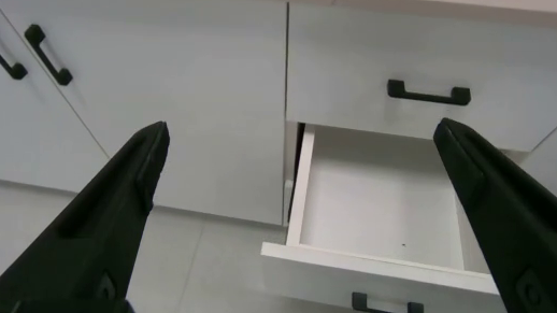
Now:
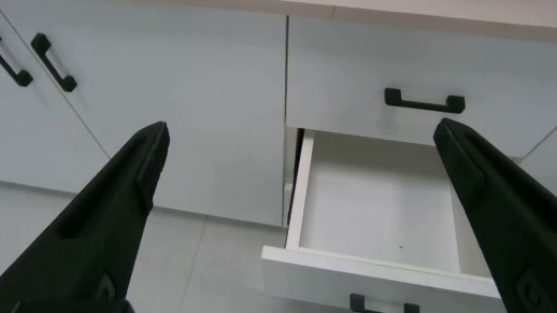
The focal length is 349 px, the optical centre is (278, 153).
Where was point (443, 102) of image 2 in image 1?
[448, 94]
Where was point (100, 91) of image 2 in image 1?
[96, 85]
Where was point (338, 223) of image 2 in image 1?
[339, 220]
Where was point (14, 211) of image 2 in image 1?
[11, 210]
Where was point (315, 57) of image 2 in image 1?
[316, 47]
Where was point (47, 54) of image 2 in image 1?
[42, 46]
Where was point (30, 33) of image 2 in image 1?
[24, 24]
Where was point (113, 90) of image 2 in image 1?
[109, 84]
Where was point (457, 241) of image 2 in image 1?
[461, 239]
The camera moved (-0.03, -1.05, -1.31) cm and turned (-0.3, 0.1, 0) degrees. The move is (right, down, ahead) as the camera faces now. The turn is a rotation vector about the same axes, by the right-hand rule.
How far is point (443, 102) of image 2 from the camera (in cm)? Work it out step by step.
Match in image 1: (448, 94)
Lens distortion: small
Without the rotation = (448, 94) rotated by (0.3, -0.1, 0) degrees = (447, 92)
Disparity in y = 92 - 102 = -10 px
Pixels from centre = 92 - 153 = -61 px
Depth = (focal length * move down - pixels from centre * move ahead) / disparity = (349 * (-1.05) - (-61) * (-1.31)) / (-10) = (-366.45 - 79.91) / (-10) = -446.36 / (-10) = 44.6 cm
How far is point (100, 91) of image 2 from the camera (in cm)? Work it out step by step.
Match in image 1: (96, 85)
Lens distortion: small
Without the rotation = (96, 85) rotated by (0.3, -0.1, 0) degrees = (95, 83)
Disparity in y = 83 - 91 = -8 px, too small to triangulate
Estimated depth ~ 54.4 cm
